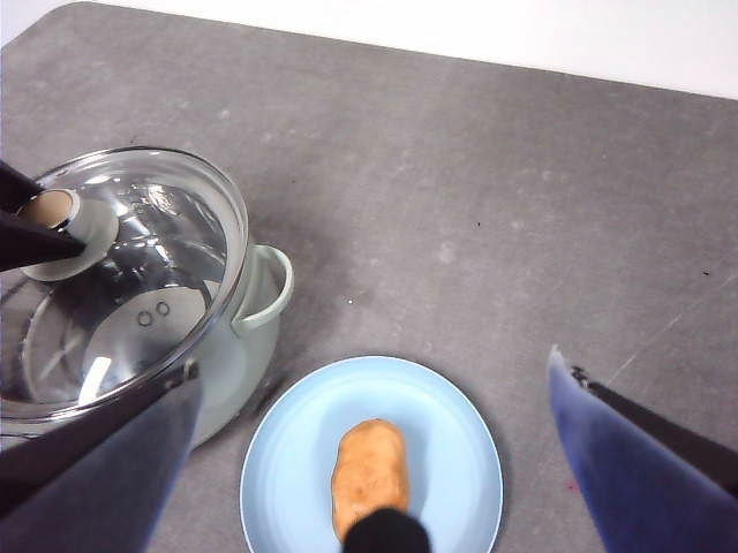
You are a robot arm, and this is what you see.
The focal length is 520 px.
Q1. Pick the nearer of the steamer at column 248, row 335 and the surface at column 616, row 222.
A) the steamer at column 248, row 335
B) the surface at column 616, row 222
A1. A

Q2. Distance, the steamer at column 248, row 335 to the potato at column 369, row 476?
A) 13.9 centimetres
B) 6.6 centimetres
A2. A

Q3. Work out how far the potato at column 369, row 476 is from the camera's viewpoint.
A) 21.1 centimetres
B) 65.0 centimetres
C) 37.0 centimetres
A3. C

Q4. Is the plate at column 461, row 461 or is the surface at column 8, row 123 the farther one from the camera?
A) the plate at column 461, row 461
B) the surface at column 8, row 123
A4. B

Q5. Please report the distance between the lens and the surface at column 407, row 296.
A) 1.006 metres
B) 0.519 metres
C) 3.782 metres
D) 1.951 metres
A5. B

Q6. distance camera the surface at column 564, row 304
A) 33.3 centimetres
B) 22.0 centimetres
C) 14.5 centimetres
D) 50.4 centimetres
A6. D

